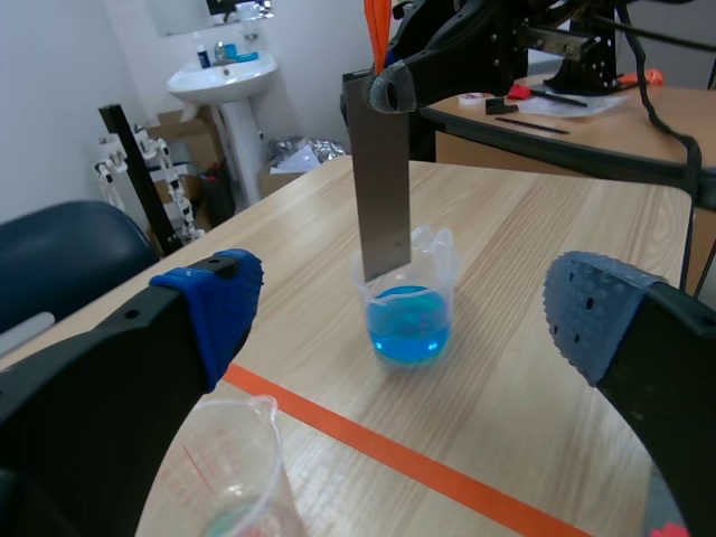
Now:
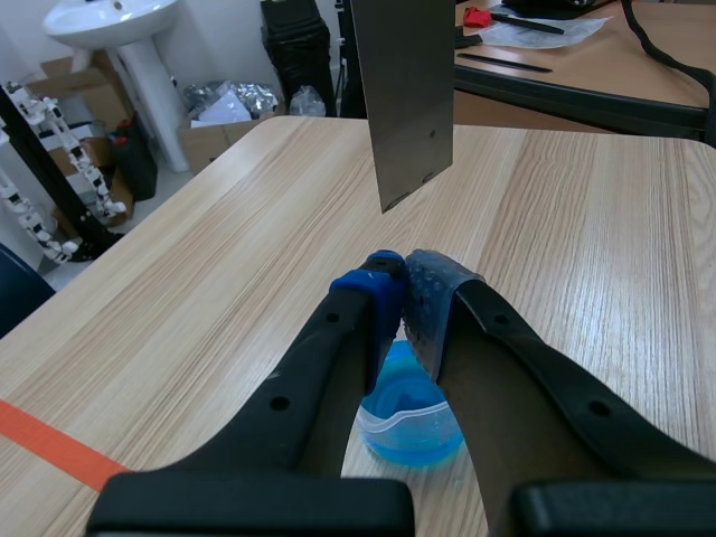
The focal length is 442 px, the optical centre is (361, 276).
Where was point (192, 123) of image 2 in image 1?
[271, 170]
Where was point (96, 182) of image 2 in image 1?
[185, 211]
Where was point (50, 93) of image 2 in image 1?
[163, 136]
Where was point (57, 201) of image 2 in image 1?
[152, 223]
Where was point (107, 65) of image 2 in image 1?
[209, 118]
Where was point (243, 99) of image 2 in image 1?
[317, 153]
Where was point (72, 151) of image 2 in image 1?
[171, 183]
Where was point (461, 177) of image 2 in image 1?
[478, 202]
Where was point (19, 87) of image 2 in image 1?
[142, 129]
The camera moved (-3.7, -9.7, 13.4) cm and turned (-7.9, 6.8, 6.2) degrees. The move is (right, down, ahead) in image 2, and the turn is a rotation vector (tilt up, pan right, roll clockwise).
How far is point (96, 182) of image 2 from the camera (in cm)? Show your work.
Same point in image 1: (185, 211)
Lens distortion: small
With the camera's turn undone = (185, 211) rotated by (7.9, -6.8, -6.2) degrees = (105, 166)
Parallax in y = 166 − 182 = -16 px
Pixels from centre = 166 − 276 = -110 px
Depth = (focal length × move down − pixels from centre × move ahead) ÷ parallax = (442 × (-9.7) − (-110) × 13.4) ÷ (-16) = (-4287.4 − (-1474)) ÷ (-16) = -2813.4 ÷ (-16) = 175.8 cm
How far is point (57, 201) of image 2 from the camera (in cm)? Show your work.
Same point in image 1: (152, 223)
Lens distortion: small
With the camera's turn undone = (152, 223) rotated by (7.9, -6.8, -6.2) degrees = (69, 182)
Parallax in y = 182 − 201 = -19 px
Pixels from centre = 182 − 276 = -94 px
Depth = (focal length × move down − pixels from centre × move ahead) ÷ parallax = (442 × (-9.7) − (-94) × 13.4) ÷ (-19) = (-4287.4 − (-1259.6)) ÷ (-19) = -3027.8 ÷ (-19) = 159.4 cm
